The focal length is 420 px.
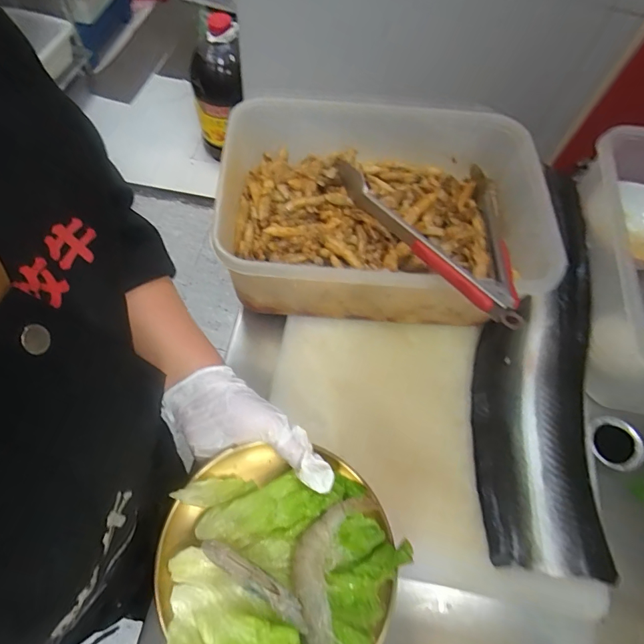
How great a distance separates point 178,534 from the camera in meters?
0.288

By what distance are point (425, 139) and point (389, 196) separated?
7.8cm

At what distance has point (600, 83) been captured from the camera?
3.322ft

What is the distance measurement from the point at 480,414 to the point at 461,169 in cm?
30.5

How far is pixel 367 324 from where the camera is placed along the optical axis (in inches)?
19.65

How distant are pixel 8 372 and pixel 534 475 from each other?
44.9 centimetres

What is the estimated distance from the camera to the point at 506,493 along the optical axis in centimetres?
41.6

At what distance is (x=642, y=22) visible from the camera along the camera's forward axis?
846mm

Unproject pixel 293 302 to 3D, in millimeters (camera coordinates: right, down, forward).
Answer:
(-33, -21, 456)

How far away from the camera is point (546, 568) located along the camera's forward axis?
39.0 centimetres

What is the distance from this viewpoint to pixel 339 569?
11.48 inches

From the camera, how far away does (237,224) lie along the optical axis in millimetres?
492

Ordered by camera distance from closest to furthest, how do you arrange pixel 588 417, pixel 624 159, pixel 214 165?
pixel 588 417, pixel 624 159, pixel 214 165

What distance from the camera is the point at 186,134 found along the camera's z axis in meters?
1.687

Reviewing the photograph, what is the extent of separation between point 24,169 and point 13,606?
189 mm

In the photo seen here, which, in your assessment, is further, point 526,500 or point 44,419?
point 526,500

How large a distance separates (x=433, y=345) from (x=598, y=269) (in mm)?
217

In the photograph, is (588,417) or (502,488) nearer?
(502,488)

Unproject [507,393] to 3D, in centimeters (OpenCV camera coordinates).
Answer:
(19.6, 7.8, 46.0)

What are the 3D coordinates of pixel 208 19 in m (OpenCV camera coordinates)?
(-0.375, -0.984, 1.372)

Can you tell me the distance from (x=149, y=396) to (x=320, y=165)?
15.36 inches

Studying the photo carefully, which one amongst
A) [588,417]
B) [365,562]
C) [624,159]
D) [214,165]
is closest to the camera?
[365,562]

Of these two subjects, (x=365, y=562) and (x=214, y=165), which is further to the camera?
(x=214, y=165)
